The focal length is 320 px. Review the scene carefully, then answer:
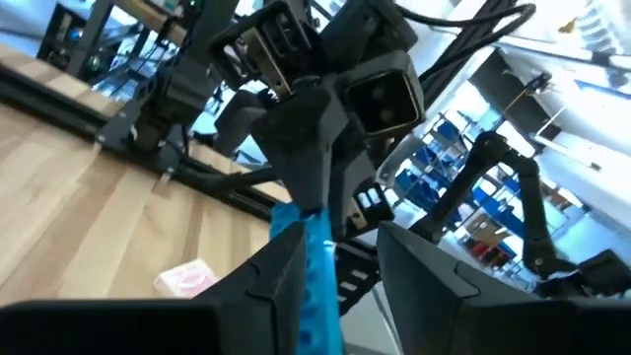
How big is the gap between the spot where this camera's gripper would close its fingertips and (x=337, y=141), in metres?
0.128

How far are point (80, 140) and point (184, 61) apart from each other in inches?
7.95

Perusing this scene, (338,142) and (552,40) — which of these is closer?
(338,142)

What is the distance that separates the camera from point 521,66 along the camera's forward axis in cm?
472.3

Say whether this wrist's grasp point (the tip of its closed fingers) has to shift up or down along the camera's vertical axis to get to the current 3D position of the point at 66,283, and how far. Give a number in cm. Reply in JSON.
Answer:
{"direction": "down", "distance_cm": 8.1}

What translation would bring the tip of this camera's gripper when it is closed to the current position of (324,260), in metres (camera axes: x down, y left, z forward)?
(0.013, 0.007, 0.017)

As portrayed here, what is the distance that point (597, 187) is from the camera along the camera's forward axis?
170.96 inches

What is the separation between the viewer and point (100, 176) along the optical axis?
1.466 feet

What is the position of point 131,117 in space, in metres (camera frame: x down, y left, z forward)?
(-0.113, 0.336, 0.573)

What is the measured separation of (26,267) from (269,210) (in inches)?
15.21

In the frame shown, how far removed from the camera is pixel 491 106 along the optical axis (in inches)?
190.45

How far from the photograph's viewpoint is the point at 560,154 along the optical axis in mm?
4790

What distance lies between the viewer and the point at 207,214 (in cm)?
53.3

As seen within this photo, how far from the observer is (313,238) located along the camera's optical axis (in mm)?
140

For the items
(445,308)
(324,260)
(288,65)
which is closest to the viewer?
(445,308)

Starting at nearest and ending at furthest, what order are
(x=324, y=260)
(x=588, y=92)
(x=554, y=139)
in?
(x=324, y=260) → (x=588, y=92) → (x=554, y=139)

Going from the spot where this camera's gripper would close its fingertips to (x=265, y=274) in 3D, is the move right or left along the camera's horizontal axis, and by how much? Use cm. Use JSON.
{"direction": "left", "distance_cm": 2.1}

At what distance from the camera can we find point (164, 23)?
1.456 metres

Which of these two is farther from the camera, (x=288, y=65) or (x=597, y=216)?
(x=597, y=216)

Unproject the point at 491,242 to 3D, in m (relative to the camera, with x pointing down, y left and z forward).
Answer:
(0.893, -2.519, 4.599)

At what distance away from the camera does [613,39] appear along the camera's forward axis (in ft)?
8.586

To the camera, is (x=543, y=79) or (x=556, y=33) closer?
(x=556, y=33)

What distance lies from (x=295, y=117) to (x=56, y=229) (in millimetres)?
321

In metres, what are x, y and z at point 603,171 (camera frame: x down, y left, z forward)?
(-0.128, -3.898, 4.301)

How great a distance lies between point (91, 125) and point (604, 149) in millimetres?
5792

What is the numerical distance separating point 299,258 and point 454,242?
513.8 cm

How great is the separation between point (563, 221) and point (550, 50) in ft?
8.567
